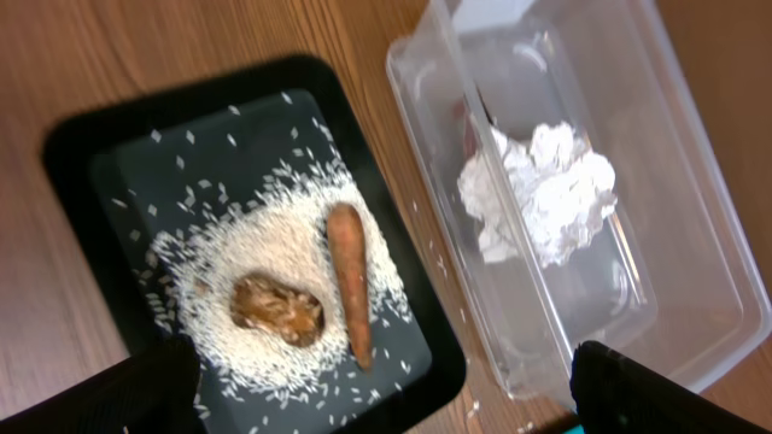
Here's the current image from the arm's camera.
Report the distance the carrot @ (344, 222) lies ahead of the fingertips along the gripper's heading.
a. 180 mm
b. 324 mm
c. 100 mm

a

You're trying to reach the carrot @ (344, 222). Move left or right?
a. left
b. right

a

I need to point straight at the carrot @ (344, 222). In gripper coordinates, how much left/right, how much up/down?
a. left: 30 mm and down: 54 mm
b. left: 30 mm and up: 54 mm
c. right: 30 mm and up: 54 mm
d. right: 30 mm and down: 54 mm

a

